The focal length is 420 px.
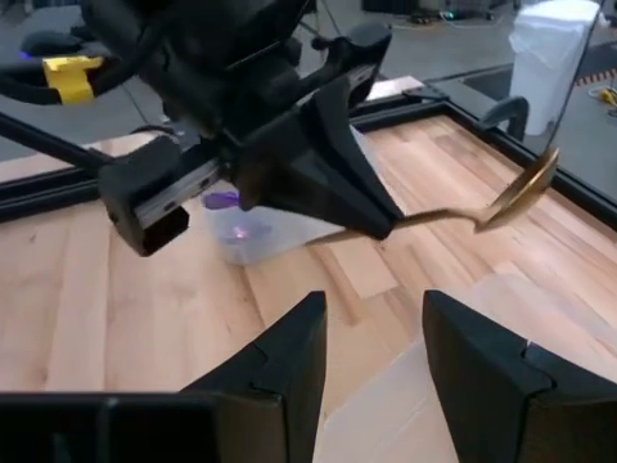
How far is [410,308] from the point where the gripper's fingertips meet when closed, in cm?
28.9

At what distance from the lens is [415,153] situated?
592 mm

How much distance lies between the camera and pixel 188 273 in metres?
0.450

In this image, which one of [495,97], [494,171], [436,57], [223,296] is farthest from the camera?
[436,57]

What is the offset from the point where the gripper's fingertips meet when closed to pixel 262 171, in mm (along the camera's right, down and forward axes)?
(-41, -48, 97)

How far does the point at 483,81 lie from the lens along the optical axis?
275.8cm

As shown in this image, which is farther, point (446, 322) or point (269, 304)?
point (269, 304)

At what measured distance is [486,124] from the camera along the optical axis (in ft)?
1.938

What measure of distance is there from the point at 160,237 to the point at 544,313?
1.083 ft

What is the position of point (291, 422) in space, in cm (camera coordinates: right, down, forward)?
(-0.2, 2.8, 6.0)

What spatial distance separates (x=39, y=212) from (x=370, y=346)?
47.0 centimetres

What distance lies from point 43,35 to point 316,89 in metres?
0.971

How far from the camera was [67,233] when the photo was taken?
0.527 meters

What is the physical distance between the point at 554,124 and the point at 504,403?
265.5 centimetres

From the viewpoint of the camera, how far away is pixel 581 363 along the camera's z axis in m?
0.319

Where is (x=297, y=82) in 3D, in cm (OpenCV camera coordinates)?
(-0.5, -7.6, 21.5)

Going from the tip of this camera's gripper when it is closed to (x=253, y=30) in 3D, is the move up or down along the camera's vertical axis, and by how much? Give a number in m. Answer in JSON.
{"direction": "up", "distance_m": 0.108}

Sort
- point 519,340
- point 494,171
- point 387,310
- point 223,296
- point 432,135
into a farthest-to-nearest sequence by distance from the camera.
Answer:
point 432,135 → point 494,171 → point 223,296 → point 387,310 → point 519,340

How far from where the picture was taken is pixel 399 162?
0.578m

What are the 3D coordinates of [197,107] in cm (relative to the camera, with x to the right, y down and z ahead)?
(-5.3, -6.0, 20.7)

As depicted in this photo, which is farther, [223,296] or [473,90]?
[473,90]

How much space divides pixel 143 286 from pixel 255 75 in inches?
12.05

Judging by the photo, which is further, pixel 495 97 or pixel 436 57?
pixel 436 57

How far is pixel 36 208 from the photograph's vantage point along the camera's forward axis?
564 millimetres

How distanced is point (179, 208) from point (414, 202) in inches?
13.75

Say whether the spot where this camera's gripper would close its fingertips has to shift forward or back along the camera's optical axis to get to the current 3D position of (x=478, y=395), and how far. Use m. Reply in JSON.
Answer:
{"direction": "back", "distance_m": 0.035}

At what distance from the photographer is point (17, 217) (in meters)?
0.563
